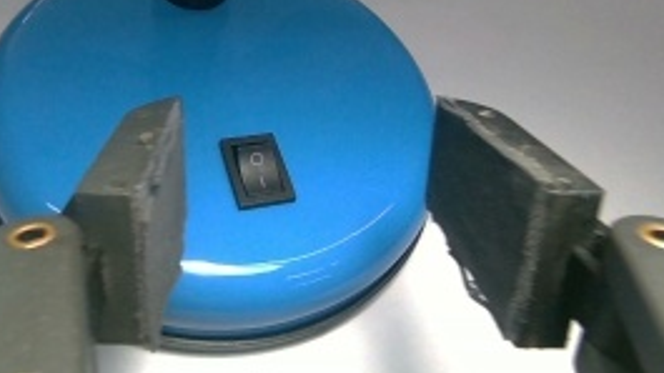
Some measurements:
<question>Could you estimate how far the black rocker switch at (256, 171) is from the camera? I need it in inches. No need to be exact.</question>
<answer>5 in</answer>
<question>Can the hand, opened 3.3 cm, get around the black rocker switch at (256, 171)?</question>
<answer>yes</answer>
